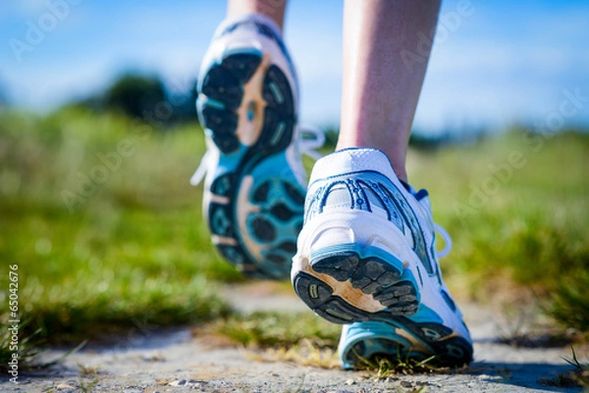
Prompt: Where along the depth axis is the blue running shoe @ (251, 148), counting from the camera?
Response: Approx. 33.6 inches.

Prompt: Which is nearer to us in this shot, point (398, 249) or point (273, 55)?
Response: Point (398, 249).

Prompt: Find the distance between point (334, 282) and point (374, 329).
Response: Approx. 3.5 inches.

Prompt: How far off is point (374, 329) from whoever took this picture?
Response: Approx. 28.2 inches.

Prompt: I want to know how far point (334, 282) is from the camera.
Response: Approx. 25.6 inches.

